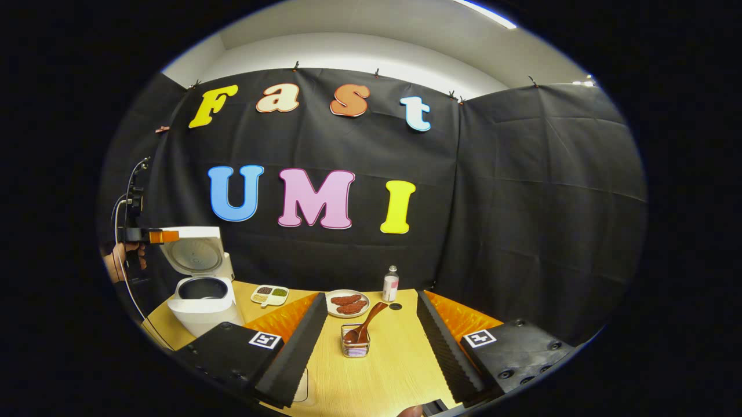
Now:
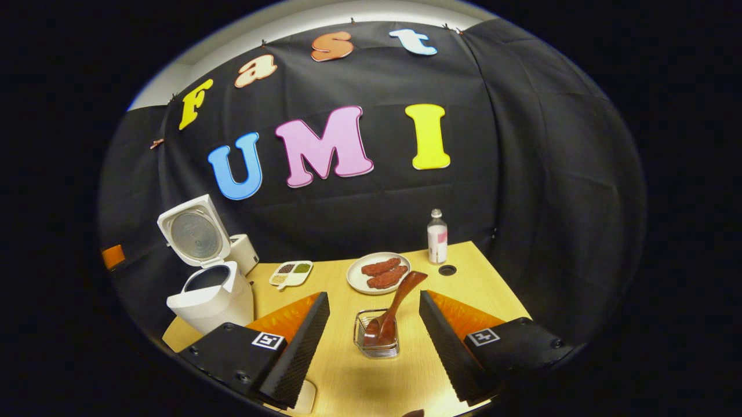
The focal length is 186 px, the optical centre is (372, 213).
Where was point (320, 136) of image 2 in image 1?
[316, 191]
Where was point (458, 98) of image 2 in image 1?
[429, 178]
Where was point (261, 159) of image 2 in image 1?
[260, 192]
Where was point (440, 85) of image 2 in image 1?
[420, 163]
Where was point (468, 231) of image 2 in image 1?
[412, 282]
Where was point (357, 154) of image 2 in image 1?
[341, 213]
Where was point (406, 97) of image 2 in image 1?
[390, 171]
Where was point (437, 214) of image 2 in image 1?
[393, 269]
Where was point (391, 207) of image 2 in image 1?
[356, 256]
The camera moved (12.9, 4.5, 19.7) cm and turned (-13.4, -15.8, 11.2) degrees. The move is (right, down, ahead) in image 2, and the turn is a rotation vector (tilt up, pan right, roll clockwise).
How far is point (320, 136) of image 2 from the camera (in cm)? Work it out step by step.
In image 1: (316, 191)
Lens distortion: too large to triangulate
Depth: about 63.3 cm
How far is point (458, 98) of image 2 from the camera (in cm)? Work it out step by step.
In image 1: (429, 178)
Lens distortion: too large to triangulate
Depth: about 57.8 cm
